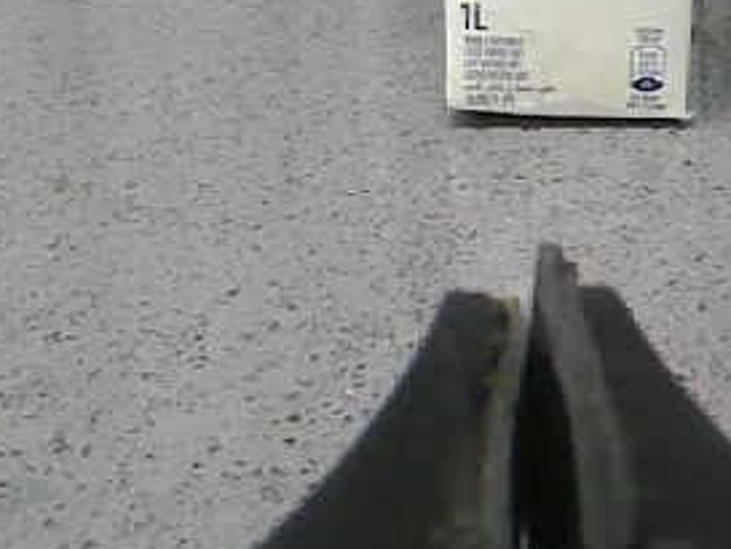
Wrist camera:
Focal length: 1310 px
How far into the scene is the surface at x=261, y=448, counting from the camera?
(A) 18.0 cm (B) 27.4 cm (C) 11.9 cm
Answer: B
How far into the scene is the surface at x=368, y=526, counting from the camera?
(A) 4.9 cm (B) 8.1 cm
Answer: B
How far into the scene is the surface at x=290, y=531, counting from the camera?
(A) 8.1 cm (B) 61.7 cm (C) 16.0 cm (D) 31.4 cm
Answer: A
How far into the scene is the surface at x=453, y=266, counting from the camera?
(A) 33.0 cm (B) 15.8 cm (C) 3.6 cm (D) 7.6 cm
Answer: A
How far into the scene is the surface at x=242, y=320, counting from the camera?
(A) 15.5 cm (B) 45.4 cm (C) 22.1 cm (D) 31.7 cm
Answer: D
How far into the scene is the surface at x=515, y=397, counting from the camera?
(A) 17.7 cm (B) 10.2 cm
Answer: B
